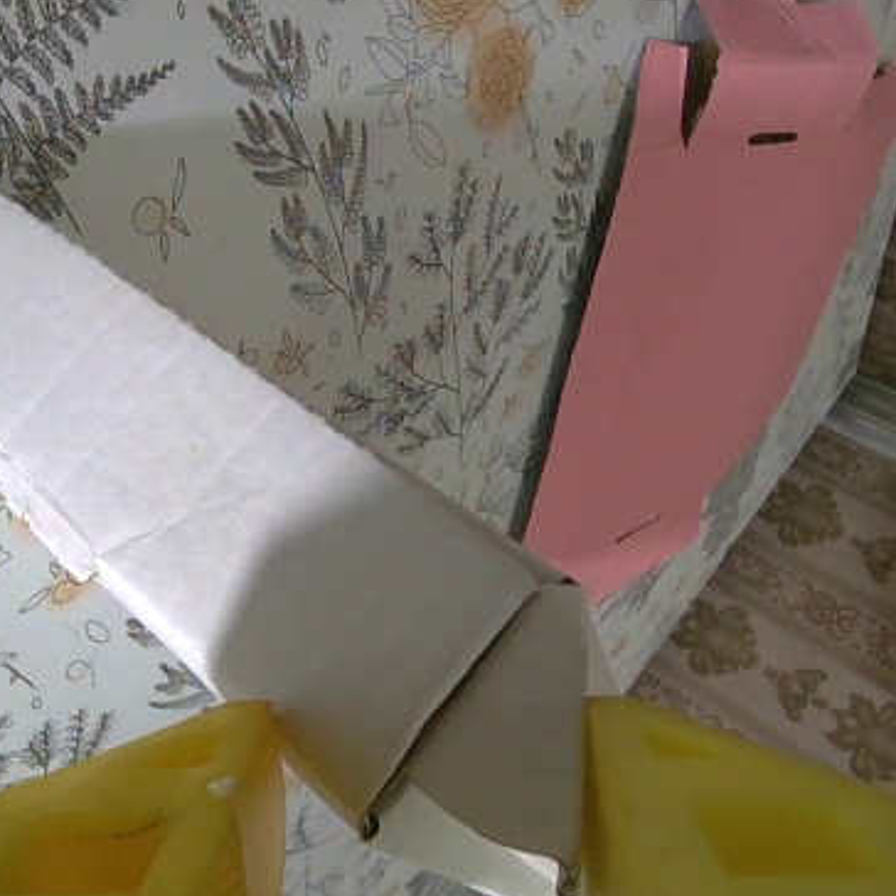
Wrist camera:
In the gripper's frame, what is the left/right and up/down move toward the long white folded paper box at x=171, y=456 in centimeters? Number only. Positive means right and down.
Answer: [-3.0, -1.6]
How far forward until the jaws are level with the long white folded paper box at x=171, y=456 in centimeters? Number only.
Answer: 2.9
